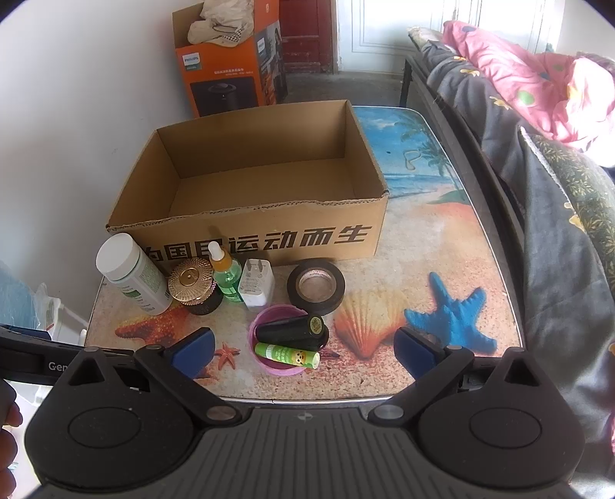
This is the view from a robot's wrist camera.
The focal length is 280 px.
Prompt: So how far away from us is the box @ (269, 230) in this picture?
Response: 0.284 m

Prompt: Camera distance of the point at (104, 108)?
Response: 0.757 m

Prompt: Give the depth of the point at (88, 253) relative to the camera.
Response: 0.813 m

Prompt: between the point at (372, 459) and the point at (511, 301) which is further from camera
Response: the point at (511, 301)

Prompt: Is the gap between the camera and the point at (247, 312) smaller than 0.6 m? Yes or no?
Response: yes

Prompt: How far does the camera sit from the point at (186, 89)?
Response: 1.187 m

